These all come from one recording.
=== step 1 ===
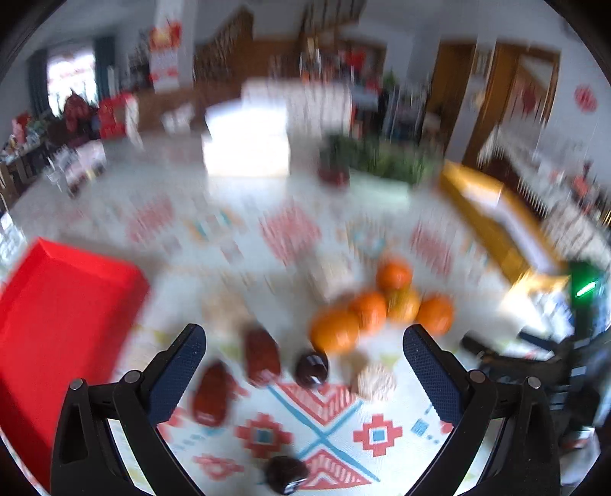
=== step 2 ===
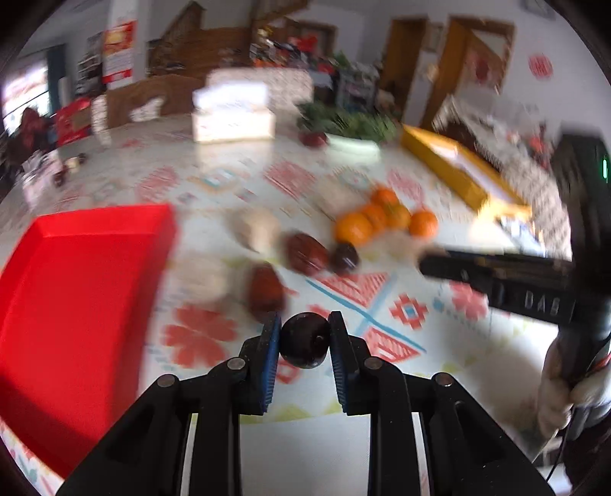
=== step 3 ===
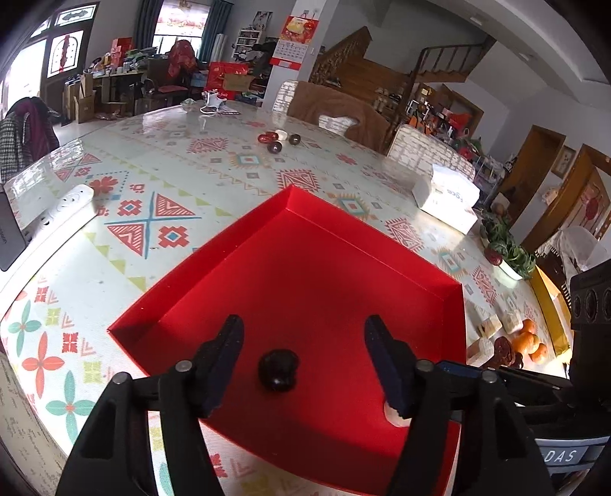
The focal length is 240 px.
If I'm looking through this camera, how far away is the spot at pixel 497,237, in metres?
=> 0.423
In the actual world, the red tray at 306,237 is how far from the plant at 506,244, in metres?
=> 0.495
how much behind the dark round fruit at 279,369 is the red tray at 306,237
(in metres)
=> 0.126
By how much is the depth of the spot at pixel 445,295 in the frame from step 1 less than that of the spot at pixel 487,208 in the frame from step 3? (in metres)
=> 2.728
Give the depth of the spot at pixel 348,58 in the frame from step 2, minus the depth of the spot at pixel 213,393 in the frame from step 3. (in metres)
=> 3.248
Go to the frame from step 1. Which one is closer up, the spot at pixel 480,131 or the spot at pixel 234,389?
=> spot at pixel 234,389
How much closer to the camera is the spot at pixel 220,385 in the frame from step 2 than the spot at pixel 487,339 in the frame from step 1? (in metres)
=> 0.123
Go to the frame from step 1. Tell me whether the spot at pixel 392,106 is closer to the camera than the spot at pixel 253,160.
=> Nope.
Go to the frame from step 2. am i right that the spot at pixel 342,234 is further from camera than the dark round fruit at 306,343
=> Yep.
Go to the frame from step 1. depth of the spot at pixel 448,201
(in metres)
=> 0.395
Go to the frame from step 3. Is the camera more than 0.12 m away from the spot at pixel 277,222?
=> Yep.
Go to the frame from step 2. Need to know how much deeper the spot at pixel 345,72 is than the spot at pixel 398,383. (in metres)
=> 2.852
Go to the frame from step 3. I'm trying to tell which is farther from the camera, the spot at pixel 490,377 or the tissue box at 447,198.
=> tissue box at 447,198
